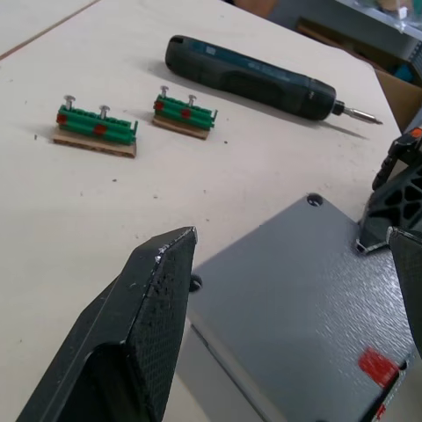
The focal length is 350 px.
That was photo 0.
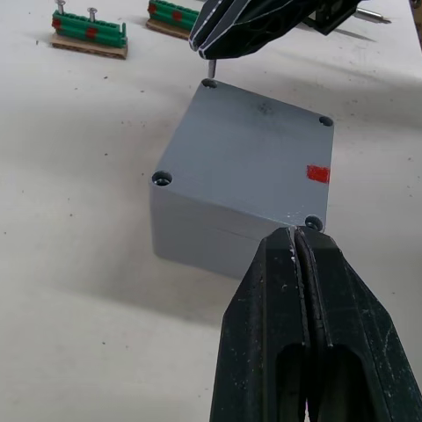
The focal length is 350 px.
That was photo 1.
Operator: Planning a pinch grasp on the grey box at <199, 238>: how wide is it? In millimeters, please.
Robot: 71 mm
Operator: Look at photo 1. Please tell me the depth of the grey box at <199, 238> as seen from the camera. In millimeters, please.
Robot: 153 mm
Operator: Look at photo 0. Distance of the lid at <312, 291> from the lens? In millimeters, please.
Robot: 125 mm
